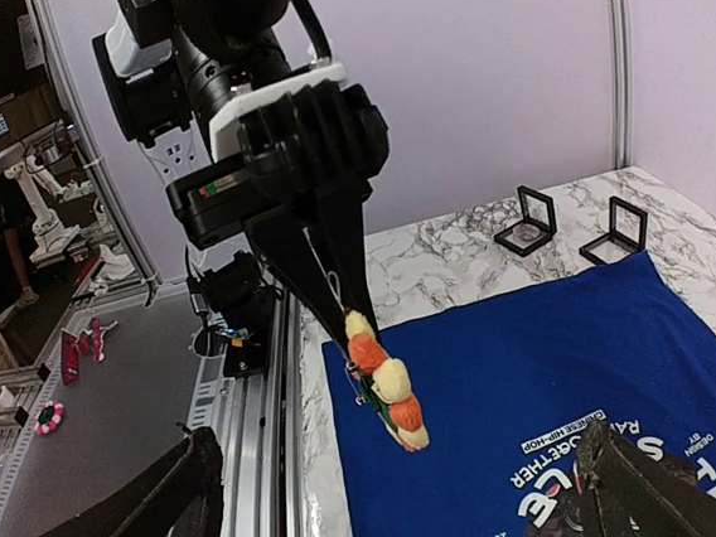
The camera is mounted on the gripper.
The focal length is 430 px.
does the gripper need to shift left to line up with the clothing at (513,369)
(a) No
(b) Yes
a
Sideways adjustment for the plush toy at (385,380)?
0.4 cm to the left
What's the remaining forward stroke to the clothing at (513,369)?
(a) 17.8 cm
(b) 29.0 cm
(c) 6.7 cm
(d) 10.9 cm
b
If the gripper moves 10 cm in the direction it points, is it still short of the plush toy at (385,380), or not?
(a) No
(b) Yes
a
